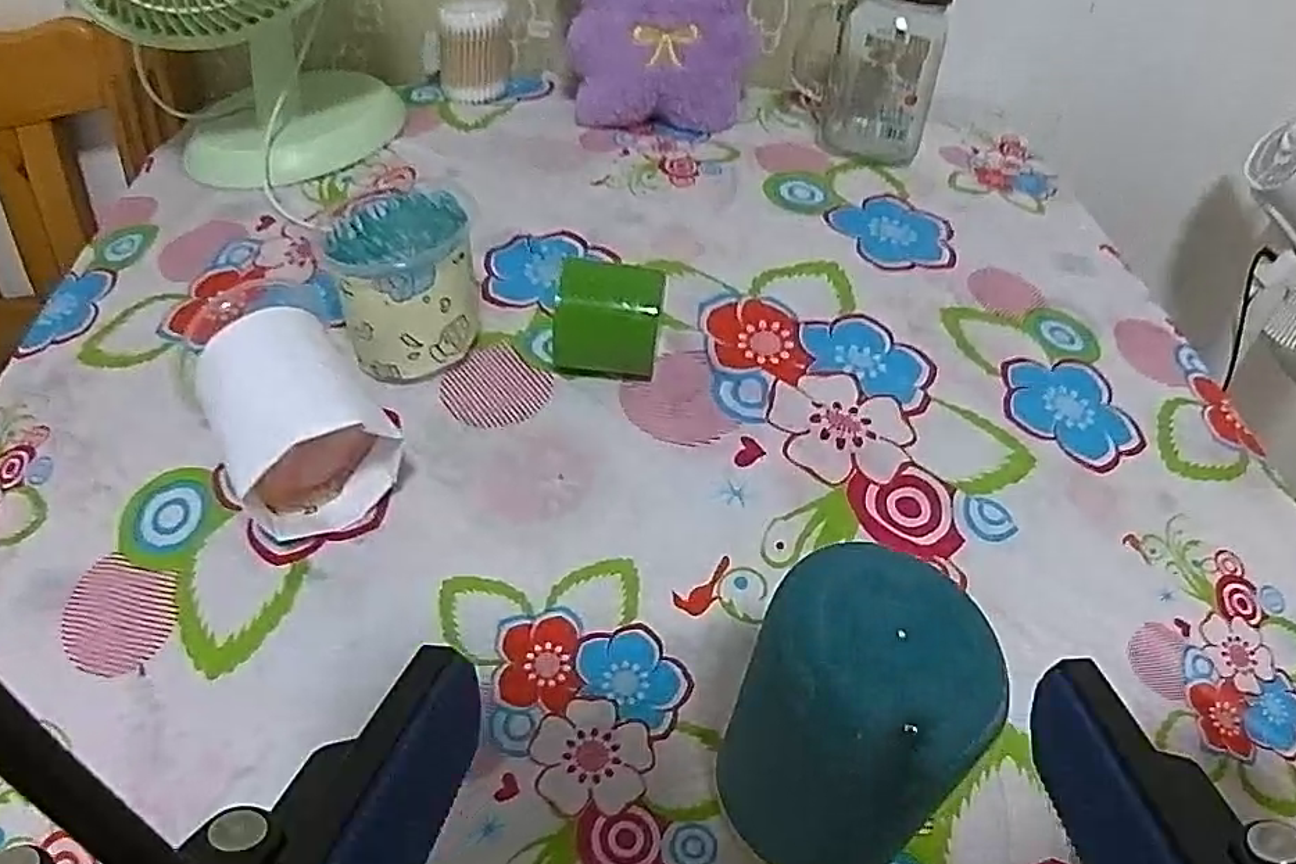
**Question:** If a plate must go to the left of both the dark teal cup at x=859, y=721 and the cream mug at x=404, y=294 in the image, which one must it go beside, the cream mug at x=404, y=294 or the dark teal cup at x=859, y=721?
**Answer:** The cream mug

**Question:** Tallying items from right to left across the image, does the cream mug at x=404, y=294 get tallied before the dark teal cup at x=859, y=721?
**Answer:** No

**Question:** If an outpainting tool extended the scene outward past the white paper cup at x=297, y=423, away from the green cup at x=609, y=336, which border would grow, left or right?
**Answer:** Left

